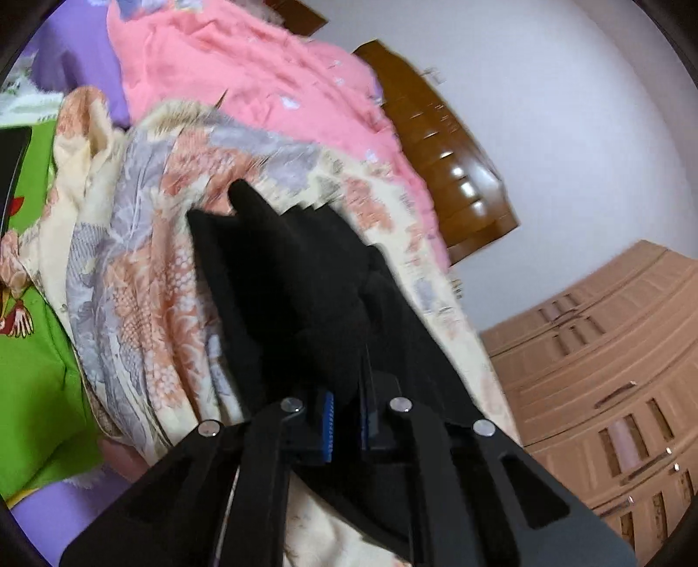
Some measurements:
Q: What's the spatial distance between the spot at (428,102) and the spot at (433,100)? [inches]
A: 1.8 in
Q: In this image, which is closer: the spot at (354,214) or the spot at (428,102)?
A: The spot at (354,214)
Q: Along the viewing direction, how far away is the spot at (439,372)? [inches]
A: 10.0 in
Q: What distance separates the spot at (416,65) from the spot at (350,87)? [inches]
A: 40.3 in
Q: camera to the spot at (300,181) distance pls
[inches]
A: 9.4 in
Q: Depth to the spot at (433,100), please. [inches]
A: 60.1 in
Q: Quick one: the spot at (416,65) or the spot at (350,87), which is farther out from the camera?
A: The spot at (416,65)
